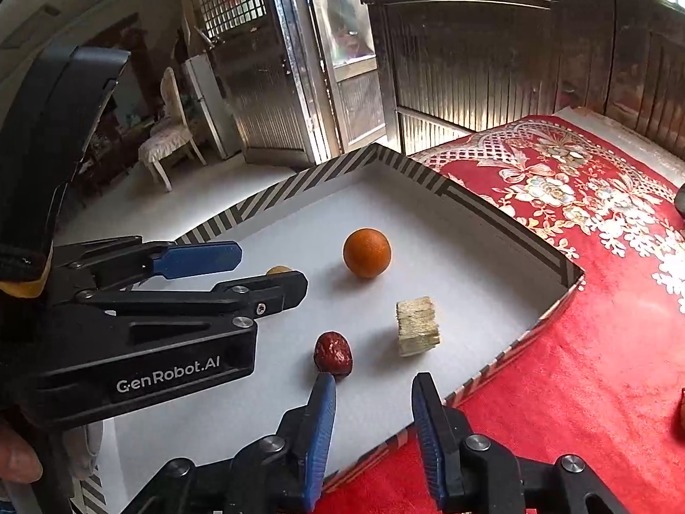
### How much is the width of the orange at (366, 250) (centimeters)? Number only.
3.2

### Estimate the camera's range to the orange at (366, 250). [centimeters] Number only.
20.2

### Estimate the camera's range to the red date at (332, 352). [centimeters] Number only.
17.0

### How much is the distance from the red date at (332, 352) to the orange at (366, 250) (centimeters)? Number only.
7.1

